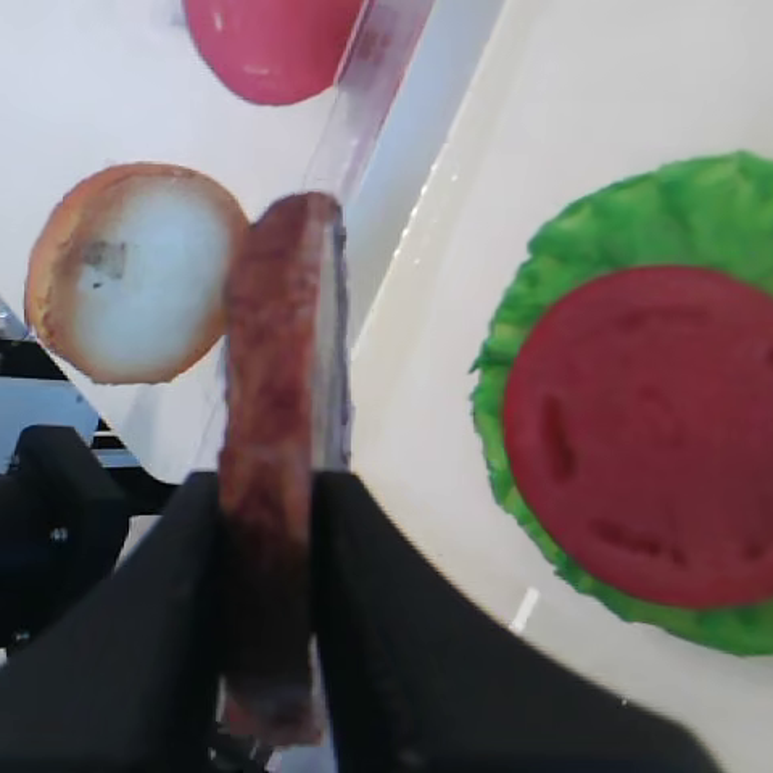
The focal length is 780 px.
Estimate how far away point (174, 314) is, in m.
0.32
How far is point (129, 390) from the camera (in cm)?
43.1
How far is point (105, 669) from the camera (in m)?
0.07
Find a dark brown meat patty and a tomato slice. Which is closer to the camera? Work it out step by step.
Dark brown meat patty: pixel (272, 401), depth ≈ 10.0 cm
Tomato slice: pixel (648, 437), depth ≈ 19.2 cm
Compare the depths: 10.0 < 19.2
Answer: dark brown meat patty
